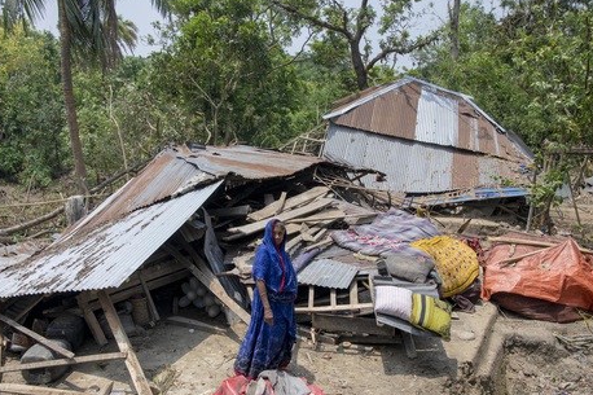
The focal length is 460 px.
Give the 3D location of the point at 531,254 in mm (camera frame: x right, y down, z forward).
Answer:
(3551, 873, 7234)

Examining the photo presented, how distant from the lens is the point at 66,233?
27.1ft

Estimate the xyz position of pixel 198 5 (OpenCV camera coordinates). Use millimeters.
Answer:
(-3497, -6801, 16654)

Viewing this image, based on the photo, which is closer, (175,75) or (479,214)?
(479,214)

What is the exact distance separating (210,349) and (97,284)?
61.7 inches

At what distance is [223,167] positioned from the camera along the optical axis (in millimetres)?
7656

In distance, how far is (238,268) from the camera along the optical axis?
621 centimetres

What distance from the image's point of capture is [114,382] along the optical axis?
461 cm

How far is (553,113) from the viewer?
916 cm

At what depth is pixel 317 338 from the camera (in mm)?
5699

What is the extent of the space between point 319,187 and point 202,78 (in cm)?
951

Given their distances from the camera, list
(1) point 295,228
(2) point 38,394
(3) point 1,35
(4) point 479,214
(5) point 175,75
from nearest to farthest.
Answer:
(2) point 38,394, (1) point 295,228, (4) point 479,214, (5) point 175,75, (3) point 1,35

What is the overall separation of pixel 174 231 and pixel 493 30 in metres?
21.0

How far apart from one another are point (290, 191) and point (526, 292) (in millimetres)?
4252

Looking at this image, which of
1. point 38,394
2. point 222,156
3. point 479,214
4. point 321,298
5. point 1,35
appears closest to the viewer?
point 38,394

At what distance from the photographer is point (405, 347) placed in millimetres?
5381

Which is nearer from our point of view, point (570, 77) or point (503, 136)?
point (570, 77)

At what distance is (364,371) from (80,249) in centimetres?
421

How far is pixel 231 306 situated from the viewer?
5.75 metres

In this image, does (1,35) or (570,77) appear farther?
(1,35)

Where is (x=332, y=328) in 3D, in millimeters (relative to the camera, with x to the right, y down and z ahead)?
(434, 1612, 5663)

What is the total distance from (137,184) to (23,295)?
3729 mm

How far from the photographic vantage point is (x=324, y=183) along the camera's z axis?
9246 millimetres
